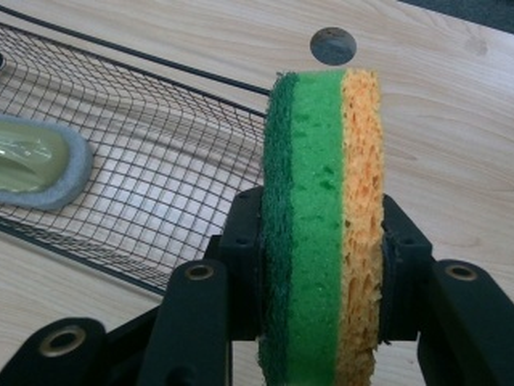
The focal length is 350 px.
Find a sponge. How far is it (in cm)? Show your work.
Location: (322, 198)
Edges: (263, 226), (379, 227)
Size in the image = sqrt((379 - 263)**2 + (227 - 226)**2) = 116 px
Real size ~ 2.6 cm
Depth = focal length * real size / size in the image = 350 * 2.6 / 116 = 7.8 cm
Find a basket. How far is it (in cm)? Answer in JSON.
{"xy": [175, 139], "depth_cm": 33.9}
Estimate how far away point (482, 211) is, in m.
0.320
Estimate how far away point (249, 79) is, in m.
0.359
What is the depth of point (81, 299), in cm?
29.4
